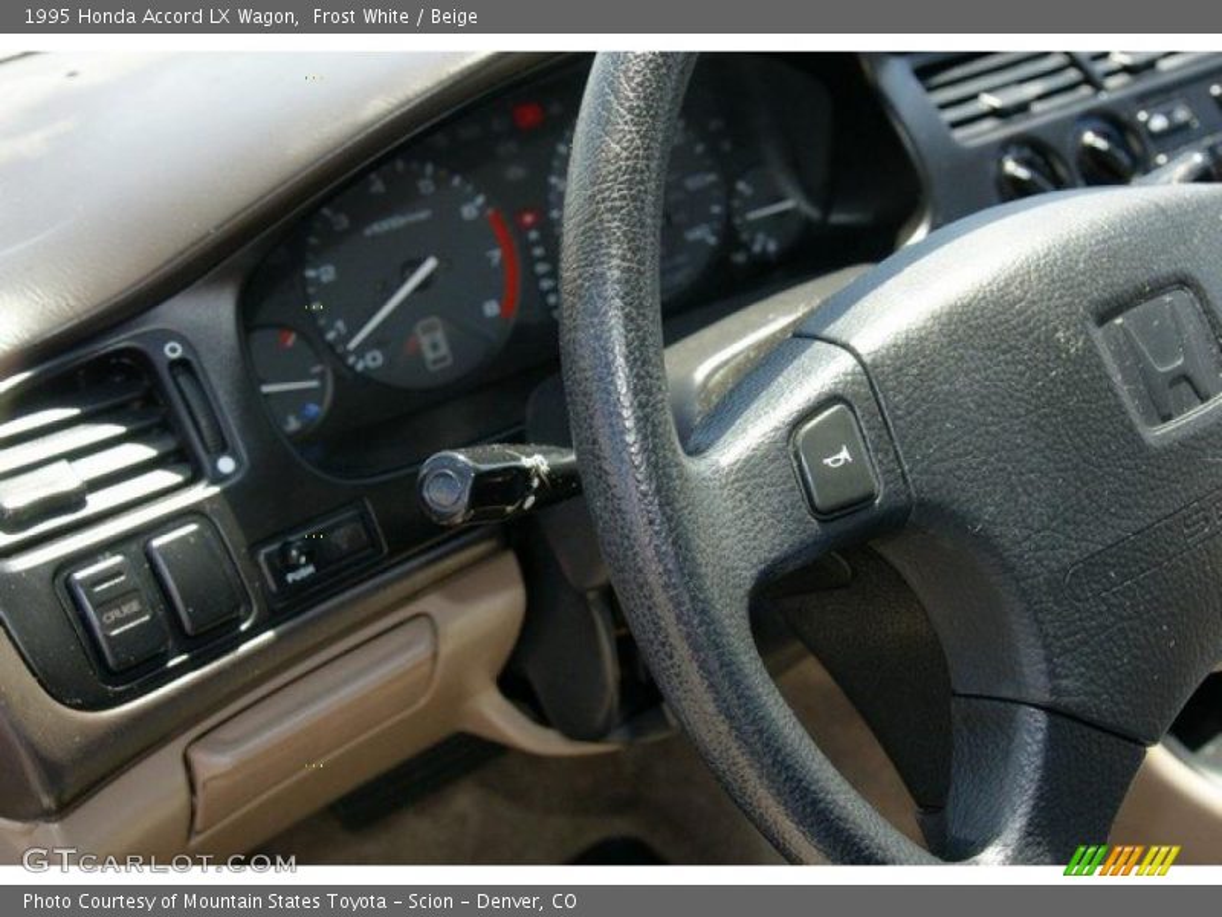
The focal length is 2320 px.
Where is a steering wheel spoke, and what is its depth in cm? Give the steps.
Location: (795, 465)
Endpoints: (743, 590), (840, 349)
Size in pixels = √((840 − 743)² + (590 − 349)²) = 260 px
Real size ≈ 9.8 cm
Distance from the camera = focal length × real size / size in pixels = 2320 × 9.8 / 260 = 87.4 cm
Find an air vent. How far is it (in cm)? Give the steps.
Location: (999, 87)
Endpoints: (929, 93), (1086, 80)
Size in pixels = √((1086 − 929)² + (93 − 80)²) = 158 px
Real size ≈ 8.2 cm
Distance from the camera = focal length × real size / size in pixels = 2320 × 8.2 / 158 = 120.4 cm
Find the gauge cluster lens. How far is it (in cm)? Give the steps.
Location: (486, 257)
Endpoints: (257, 376), (853, 115)
Size in pixels = √((853 − 257)² + (376 − 115)²) = 651 px
Real size ≈ 31.0 cm
Distance from the camera = focal length × real size / size in pixels = 2320 × 31.0 / 651 = 110.5 cm
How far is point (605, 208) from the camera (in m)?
0.855
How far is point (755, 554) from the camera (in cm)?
85.8
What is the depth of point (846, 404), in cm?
88.6
